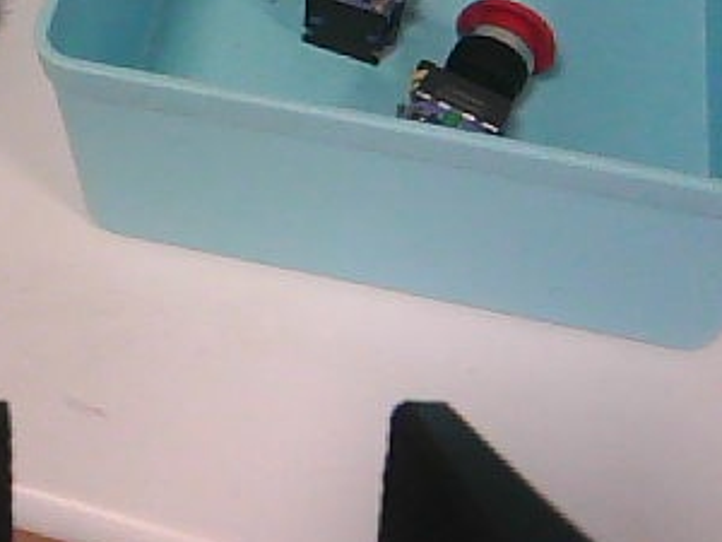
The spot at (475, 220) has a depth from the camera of 37.0 centimeters.
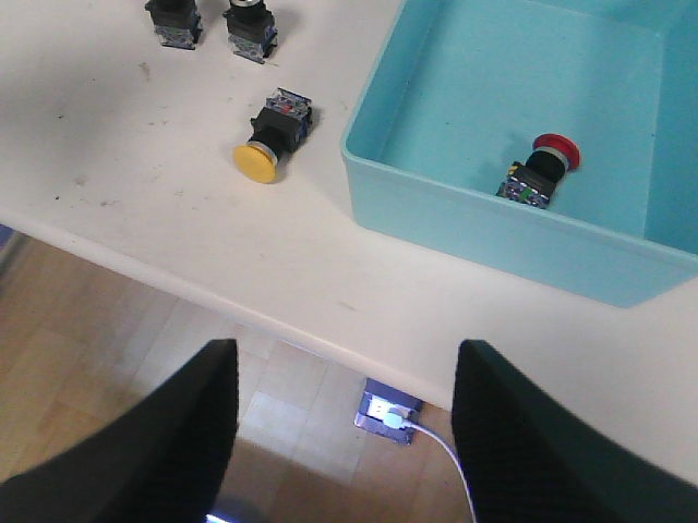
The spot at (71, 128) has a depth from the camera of 45.0 centimeters.
